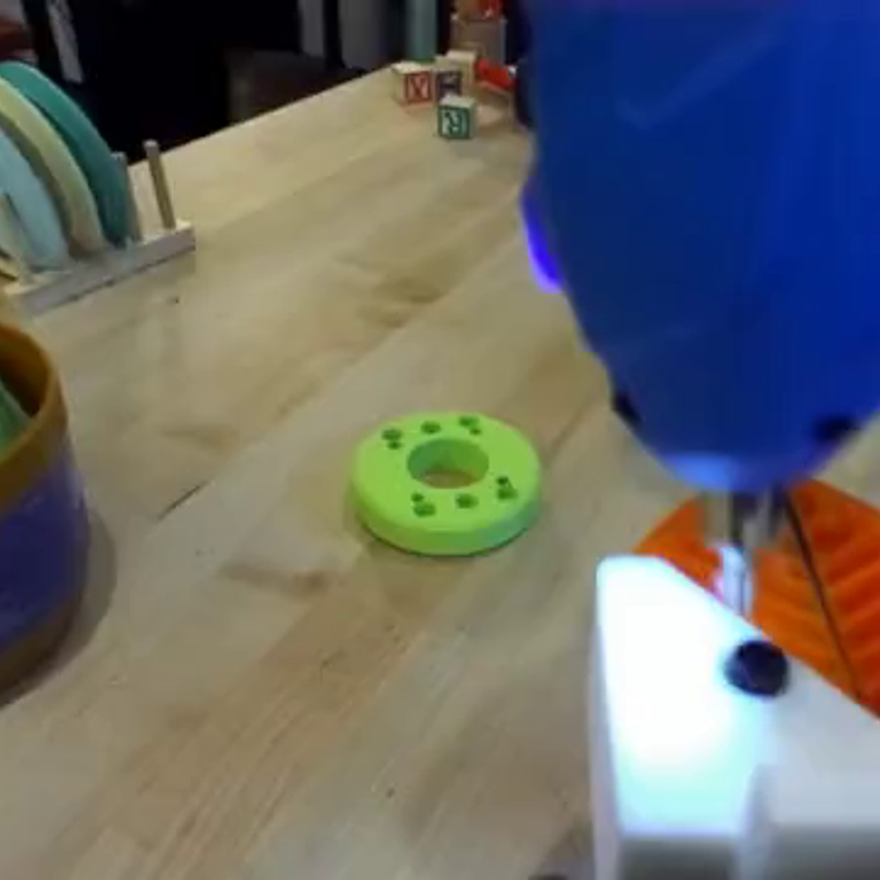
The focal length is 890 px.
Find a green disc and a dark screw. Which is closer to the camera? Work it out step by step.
Green disc: pixel (446, 475), depth ~ 43.0 cm
Dark screw: pixel (754, 668), depth ~ 10.4 cm
Comparison: 10.4 < 43.0
Closer to the camera: dark screw
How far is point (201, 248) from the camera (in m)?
0.611
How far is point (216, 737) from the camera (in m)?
0.316
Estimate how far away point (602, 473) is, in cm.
45.4
